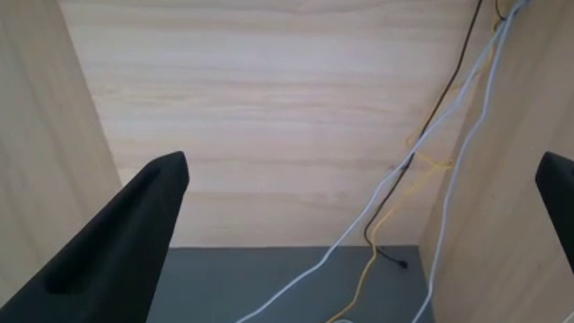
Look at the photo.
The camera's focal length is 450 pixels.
Let me check the distance from the spot at (351, 238) to the spot at (201, 101).
a. 54 centimetres
b. 36 centimetres
c. 122 centimetres
d. 81 centimetres
Answer: a
So how far away from us is the spot at (463, 85) in this picture?
a. 85 centimetres
b. 59 centimetres
c. 40 centimetres
Answer: a
What distance separates the spot at (200, 228) from the camera?
a. 58 centimetres
b. 233 centimetres
c. 29 centimetres
d. 116 centimetres
Answer: d
Would you say the spot at (351, 238) lies more than 190 centimetres from where the camera is?
a. No
b. Yes
Answer: a
Any idea how far the spot at (186, 36) is from the spot at (200, 228)?
a. 52 centimetres
b. 25 centimetres
c. 36 centimetres
Answer: a
Depth reading at the spot at (181, 243)?
a. 252 centimetres
b. 522 centimetres
c. 122 centimetres
d. 59 centimetres
Answer: c
